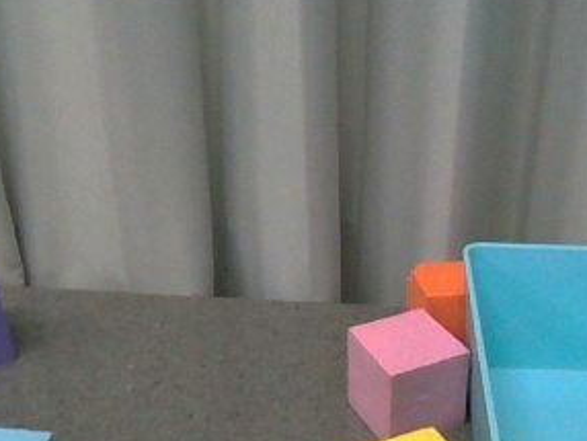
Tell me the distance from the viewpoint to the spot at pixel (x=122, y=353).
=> 25.1 inches.
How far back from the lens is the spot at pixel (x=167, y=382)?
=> 23.6 inches.
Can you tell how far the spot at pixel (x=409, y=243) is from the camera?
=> 28.2 inches.
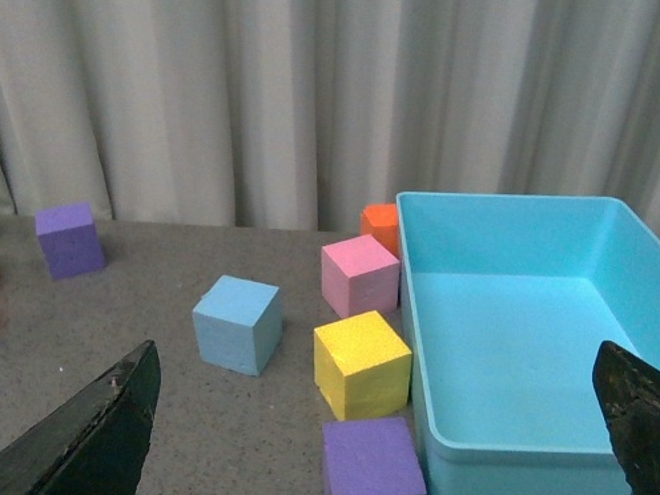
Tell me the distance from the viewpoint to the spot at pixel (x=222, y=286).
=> 19.3 inches.
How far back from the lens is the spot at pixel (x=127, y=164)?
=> 27.3 inches.
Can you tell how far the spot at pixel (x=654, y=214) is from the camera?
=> 26.5 inches.
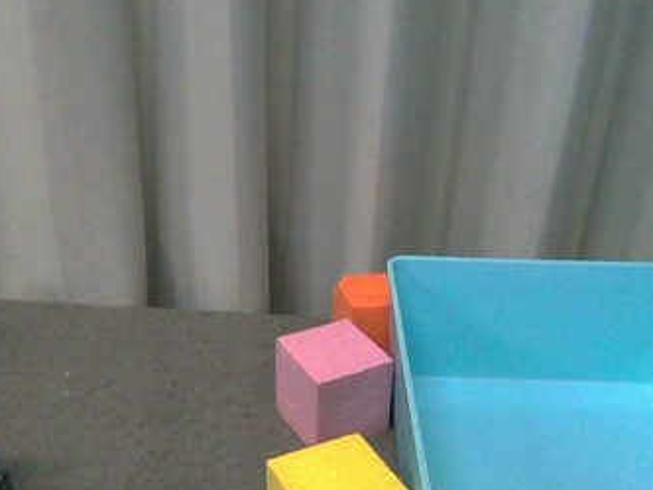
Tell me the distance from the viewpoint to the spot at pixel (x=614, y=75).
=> 26.6 inches.
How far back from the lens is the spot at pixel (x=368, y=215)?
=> 26.9 inches.
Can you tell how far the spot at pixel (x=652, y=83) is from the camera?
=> 26.6 inches.
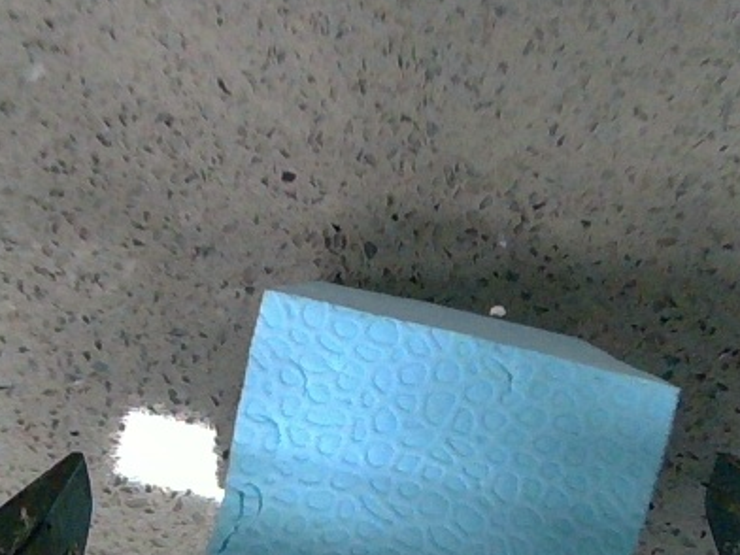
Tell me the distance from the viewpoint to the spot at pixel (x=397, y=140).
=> 6.4 inches.
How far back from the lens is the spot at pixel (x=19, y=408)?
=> 6.6 inches.
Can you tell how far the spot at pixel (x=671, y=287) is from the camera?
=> 6.2 inches.
